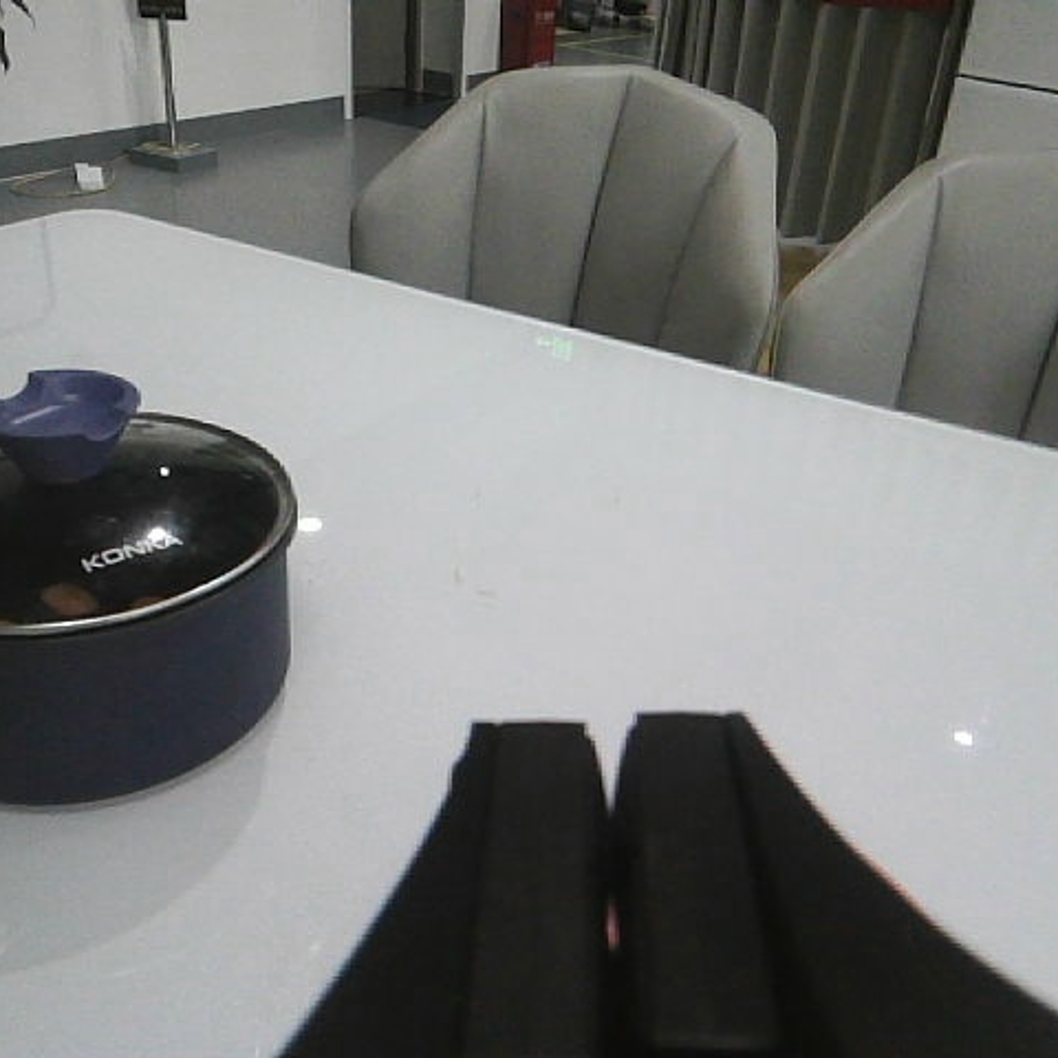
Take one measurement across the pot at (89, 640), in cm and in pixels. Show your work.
Actual span ~ 16.5 cm
Edges: (90, 373), (90, 799)
Span in pixels = 799 - 373 = 426 px
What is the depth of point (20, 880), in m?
0.385
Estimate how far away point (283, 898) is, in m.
0.390
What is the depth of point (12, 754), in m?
0.388
